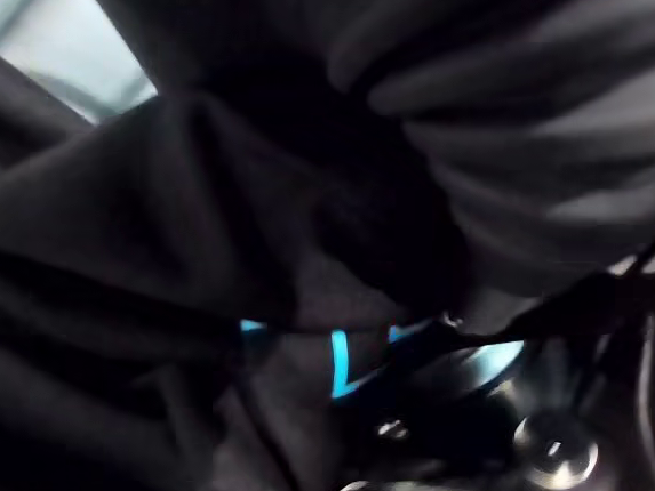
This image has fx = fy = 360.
**As seen in the photo, which lies farther from the camera: the spot at (325, 393) or the spot at (437, 88)?**
The spot at (325, 393)

**As seen in the photo, which lies farther from the camera: the spot at (178, 64) or the spot at (639, 41)?**
The spot at (178, 64)

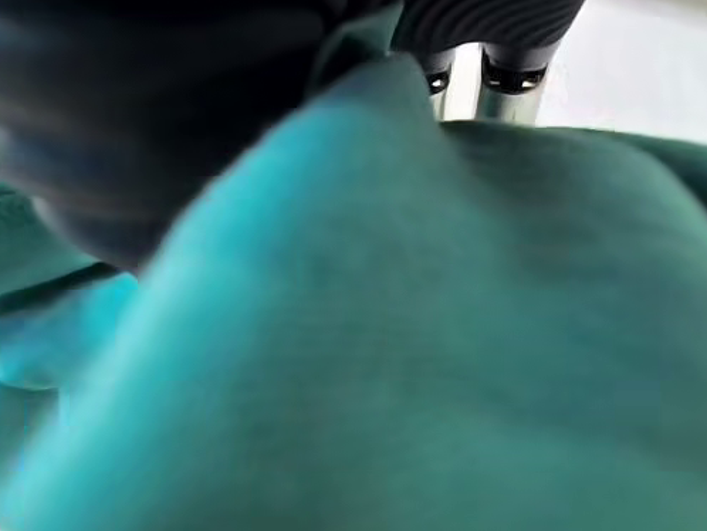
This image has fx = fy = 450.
**As seen in the photo, which lies farther from the camera: the spot at (100, 10) or the spot at (457, 7)?**
The spot at (457, 7)

**As seen in the photo, which lies farther from the camera: the spot at (215, 154) or the spot at (203, 388)?**
The spot at (215, 154)

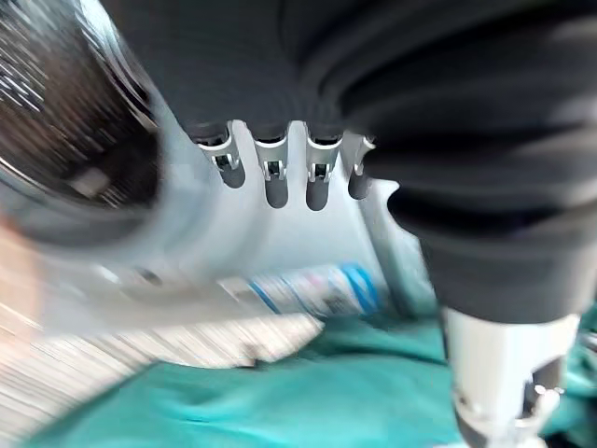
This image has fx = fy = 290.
**As seen in the photo, which lies farther from the camera: the spot at (302, 279) or the spot at (79, 279)?**
The spot at (79, 279)

**As seen in the photo, which lies farther from the camera: the spot at (350, 175) or the spot at (534, 391)?**
The spot at (350, 175)

